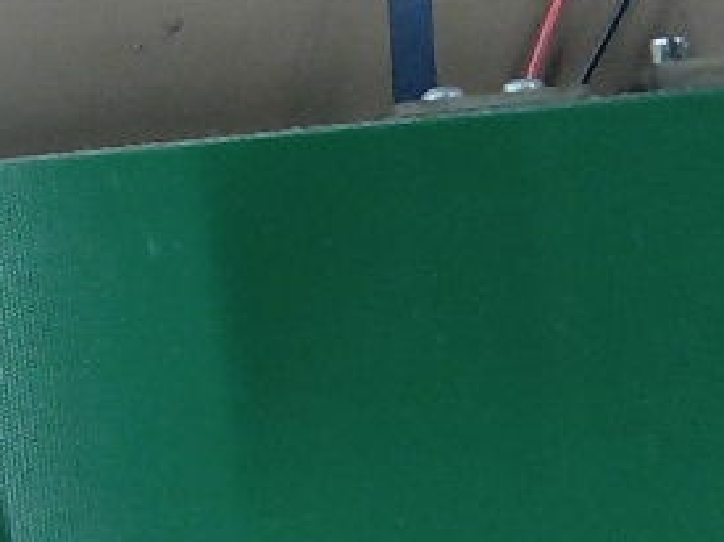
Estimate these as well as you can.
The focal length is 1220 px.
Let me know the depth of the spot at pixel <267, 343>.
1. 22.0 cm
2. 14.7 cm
1. 22.0 cm

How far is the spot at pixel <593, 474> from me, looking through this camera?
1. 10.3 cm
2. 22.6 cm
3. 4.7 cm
2. 22.6 cm

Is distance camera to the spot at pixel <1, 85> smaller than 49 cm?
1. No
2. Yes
2. Yes

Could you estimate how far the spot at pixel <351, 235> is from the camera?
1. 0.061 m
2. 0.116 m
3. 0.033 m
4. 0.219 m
4. 0.219 m

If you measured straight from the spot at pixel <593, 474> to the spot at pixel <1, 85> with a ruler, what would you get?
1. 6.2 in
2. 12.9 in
1. 6.2 in

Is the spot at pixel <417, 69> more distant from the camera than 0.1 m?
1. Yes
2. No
1. Yes

